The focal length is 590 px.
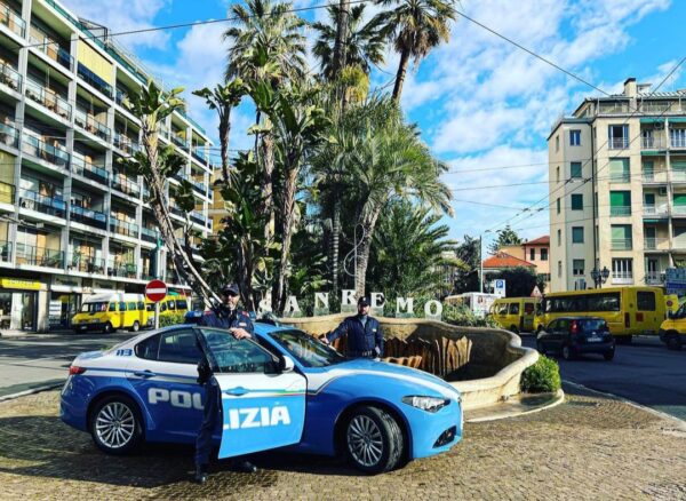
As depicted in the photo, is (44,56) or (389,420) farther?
(44,56)

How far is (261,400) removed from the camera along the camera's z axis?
17.3 ft

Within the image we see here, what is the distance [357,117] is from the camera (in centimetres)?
1780

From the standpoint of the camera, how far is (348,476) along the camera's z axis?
5523 millimetres

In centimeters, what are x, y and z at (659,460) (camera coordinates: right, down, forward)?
(333, 221, 620)

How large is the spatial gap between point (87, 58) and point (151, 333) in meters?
41.9

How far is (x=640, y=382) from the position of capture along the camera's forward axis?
1318cm

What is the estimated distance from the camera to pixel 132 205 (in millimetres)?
49469

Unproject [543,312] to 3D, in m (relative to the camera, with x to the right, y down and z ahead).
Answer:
(11.97, 3.72, 35.09)

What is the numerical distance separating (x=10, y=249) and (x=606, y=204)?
148ft

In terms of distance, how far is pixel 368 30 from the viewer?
24016 millimetres

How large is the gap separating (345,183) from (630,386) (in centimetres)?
962

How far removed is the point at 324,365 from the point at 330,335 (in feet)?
5.11

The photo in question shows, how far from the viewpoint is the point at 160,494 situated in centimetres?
504

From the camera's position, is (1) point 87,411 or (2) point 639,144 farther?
(2) point 639,144

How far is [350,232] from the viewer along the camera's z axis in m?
21.7

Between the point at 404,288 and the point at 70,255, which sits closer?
the point at 404,288

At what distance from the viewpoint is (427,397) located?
18.2 ft

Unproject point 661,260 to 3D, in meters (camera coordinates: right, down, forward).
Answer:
(27.32, 0.83, 50.47)

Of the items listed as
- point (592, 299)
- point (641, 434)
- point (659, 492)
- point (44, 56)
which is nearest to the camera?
point (659, 492)

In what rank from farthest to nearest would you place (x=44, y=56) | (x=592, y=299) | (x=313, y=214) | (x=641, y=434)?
(x=44, y=56) > (x=592, y=299) > (x=313, y=214) > (x=641, y=434)

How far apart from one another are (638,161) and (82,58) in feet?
147

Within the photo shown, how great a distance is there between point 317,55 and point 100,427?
73.7 feet
